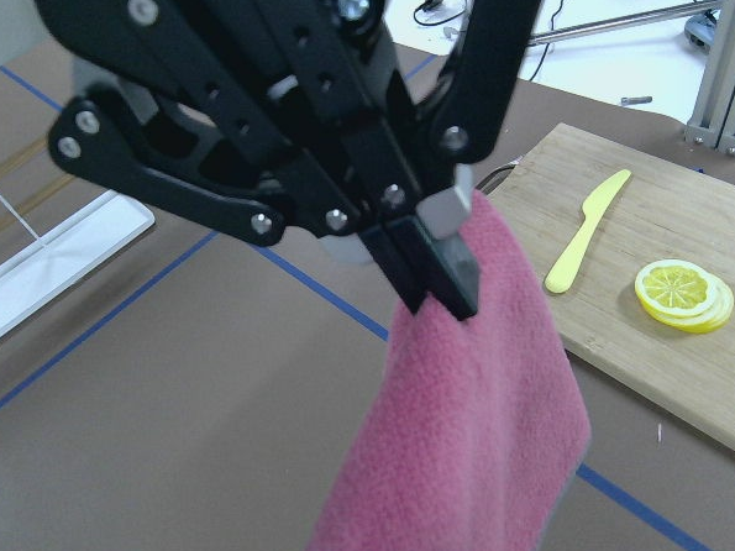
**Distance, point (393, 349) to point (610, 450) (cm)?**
Roughly 32.4 centimeters.

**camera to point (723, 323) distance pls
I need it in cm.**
About 45.5 centimeters from the camera.

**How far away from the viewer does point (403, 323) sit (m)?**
It's roughly 0.177 meters from the lens.

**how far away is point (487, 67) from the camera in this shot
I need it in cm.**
11.5 centimeters from the camera.

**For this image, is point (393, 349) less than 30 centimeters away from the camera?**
yep

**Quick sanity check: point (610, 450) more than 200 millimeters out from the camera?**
yep

